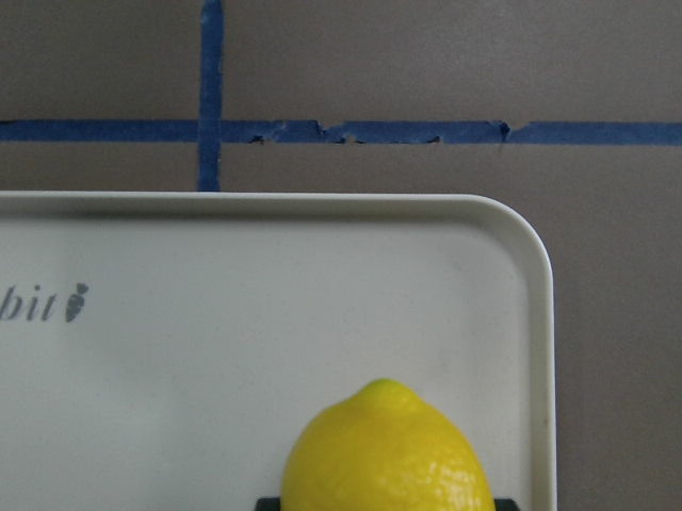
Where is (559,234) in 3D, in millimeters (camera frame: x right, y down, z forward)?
(91, -8, 206)

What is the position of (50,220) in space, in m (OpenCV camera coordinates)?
(-0.124, -0.014, 0.209)

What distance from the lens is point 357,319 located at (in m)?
0.204

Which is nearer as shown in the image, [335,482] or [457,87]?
[335,482]

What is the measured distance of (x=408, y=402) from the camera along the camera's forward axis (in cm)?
14.7

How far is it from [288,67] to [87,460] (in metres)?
0.185

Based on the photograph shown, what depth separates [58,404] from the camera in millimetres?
204

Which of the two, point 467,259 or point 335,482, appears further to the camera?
point 467,259

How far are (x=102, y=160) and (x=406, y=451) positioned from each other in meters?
0.173

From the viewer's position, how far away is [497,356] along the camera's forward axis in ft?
0.659

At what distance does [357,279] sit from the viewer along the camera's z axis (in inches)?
8.06

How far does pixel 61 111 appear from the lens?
0.703 feet

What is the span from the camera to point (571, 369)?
0.202 m

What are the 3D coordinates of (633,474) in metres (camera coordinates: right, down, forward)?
(0.118, 0.089, 0.199)

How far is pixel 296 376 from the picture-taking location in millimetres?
203

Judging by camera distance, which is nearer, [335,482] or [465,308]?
[335,482]

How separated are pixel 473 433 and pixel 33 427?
0.181 meters

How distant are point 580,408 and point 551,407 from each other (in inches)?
0.64

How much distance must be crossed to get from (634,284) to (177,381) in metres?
0.193

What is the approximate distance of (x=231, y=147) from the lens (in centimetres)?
21.2

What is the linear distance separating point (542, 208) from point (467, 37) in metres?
0.080
